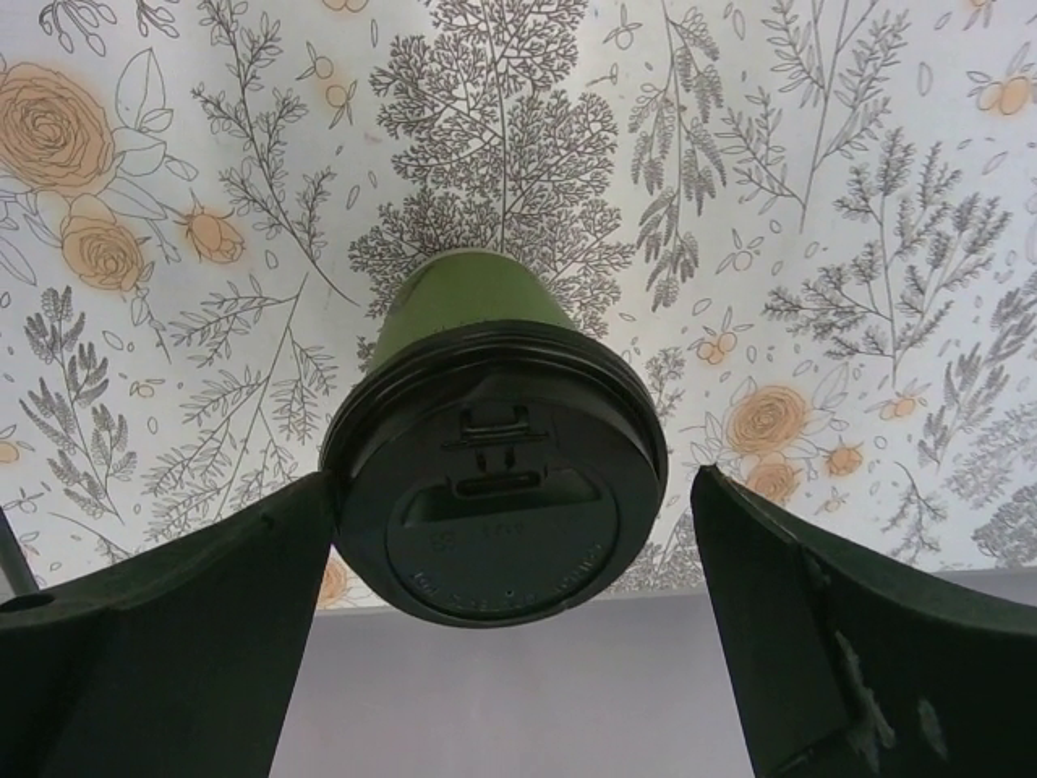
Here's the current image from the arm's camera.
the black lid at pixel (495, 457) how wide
Approx. 7.2 cm.
